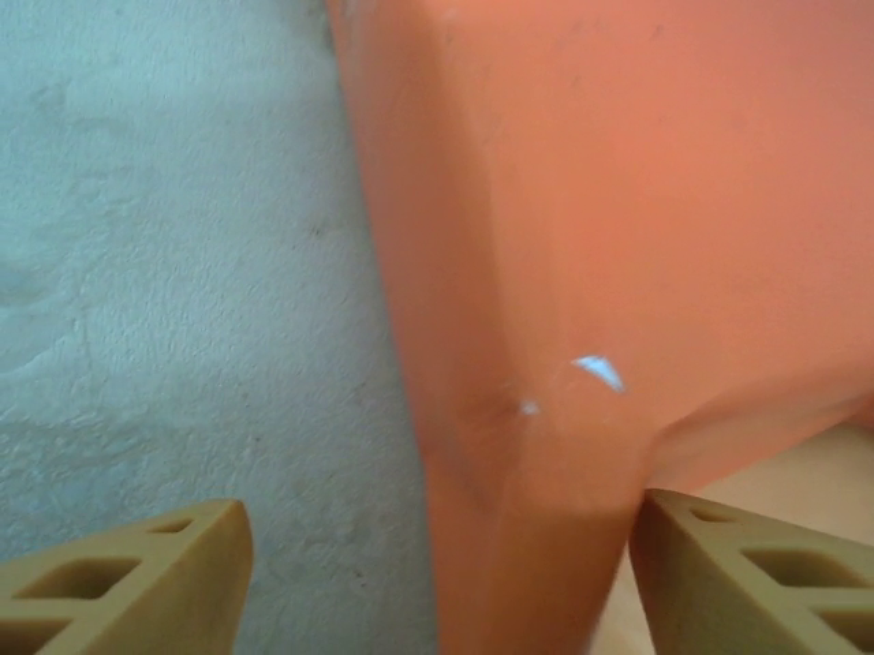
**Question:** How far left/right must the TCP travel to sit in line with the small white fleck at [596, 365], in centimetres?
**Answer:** Right by 2.2 centimetres.

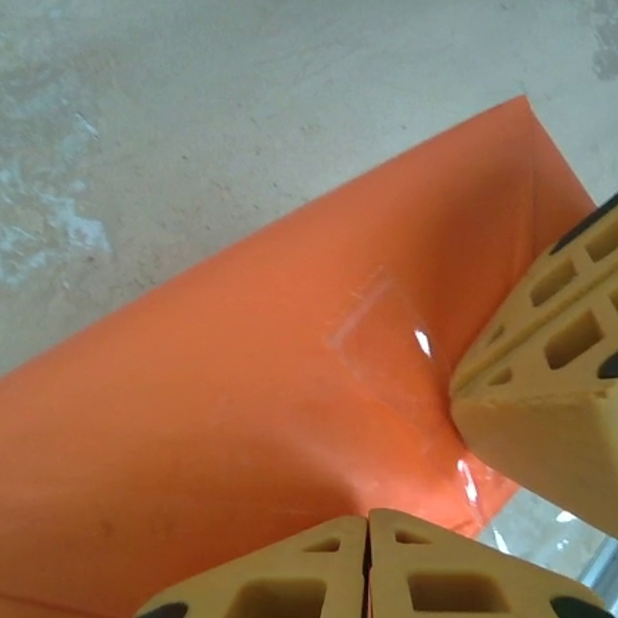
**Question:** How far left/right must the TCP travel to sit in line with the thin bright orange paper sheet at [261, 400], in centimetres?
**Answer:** Left by 1.6 centimetres.

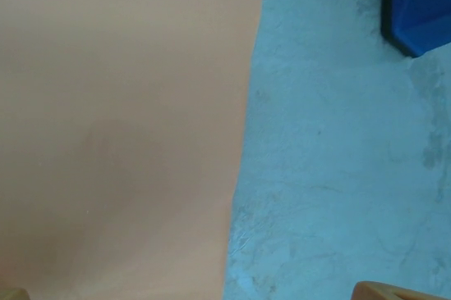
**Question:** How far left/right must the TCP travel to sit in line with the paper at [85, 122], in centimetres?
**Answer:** Left by 3.7 centimetres.

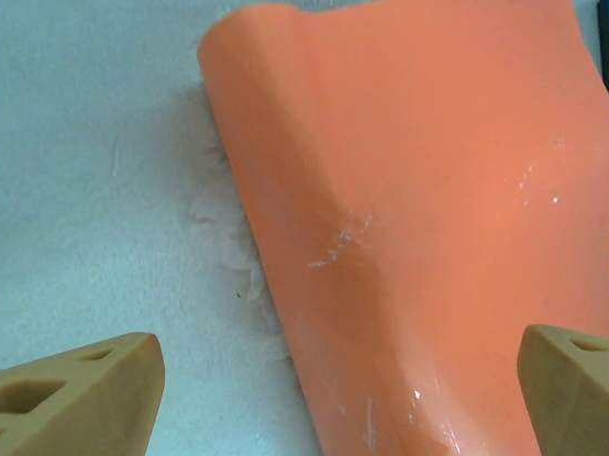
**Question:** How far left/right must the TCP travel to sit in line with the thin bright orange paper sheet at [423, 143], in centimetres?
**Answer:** Right by 2.5 centimetres.

